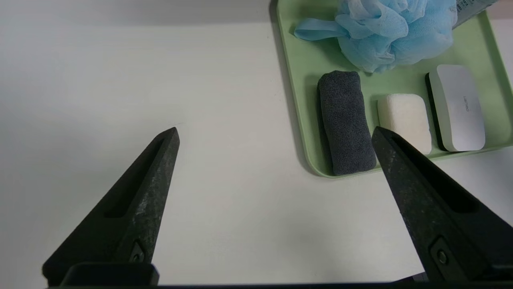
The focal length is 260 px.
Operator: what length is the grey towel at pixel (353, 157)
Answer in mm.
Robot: 125mm
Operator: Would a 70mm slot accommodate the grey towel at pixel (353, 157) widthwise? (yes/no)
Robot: yes
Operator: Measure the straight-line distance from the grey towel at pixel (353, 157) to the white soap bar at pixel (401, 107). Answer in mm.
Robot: 113mm
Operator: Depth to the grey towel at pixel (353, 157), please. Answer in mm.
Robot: 299mm
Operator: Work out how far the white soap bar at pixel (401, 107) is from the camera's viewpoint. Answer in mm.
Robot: 344mm
